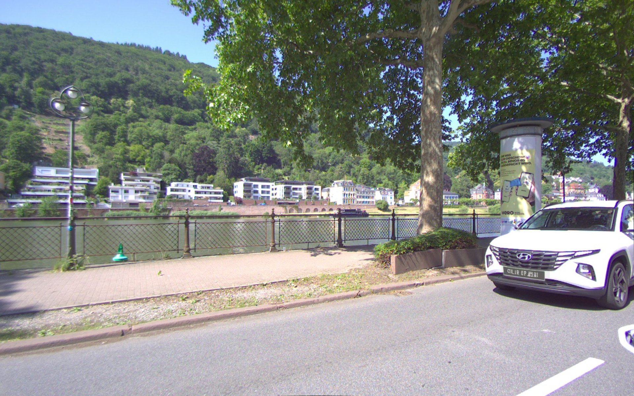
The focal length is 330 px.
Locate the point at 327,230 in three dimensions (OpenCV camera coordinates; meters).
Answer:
(0.27, 0.97, 11.08)

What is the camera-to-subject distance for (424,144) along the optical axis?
350 inches

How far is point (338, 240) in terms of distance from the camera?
11.3 metres

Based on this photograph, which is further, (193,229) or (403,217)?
(403,217)

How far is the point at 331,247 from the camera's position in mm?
10489

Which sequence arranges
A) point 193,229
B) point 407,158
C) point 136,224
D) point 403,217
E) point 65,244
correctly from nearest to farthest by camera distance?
point 65,244
point 136,224
point 193,229
point 403,217
point 407,158

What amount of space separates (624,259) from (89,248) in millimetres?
10741

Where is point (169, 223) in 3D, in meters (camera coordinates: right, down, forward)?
(-3.97, 0.59, 8.61)

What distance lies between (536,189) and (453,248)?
16.4 feet

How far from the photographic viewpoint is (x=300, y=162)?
9910 mm

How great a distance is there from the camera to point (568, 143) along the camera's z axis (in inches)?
845

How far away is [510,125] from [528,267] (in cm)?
747

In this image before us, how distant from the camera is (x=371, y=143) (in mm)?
18386

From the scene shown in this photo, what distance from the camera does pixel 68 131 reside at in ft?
23.5

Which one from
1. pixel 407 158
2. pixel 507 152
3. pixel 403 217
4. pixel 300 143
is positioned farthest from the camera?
pixel 407 158

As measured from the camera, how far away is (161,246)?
861 cm

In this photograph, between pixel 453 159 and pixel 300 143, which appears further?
pixel 453 159

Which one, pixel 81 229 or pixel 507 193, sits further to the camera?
pixel 507 193

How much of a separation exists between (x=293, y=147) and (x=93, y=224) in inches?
219

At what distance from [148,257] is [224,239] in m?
1.97

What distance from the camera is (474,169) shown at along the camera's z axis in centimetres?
2293

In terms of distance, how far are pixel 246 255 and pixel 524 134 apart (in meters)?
9.64

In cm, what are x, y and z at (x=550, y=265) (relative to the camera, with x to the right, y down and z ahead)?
(379, 103, 532)
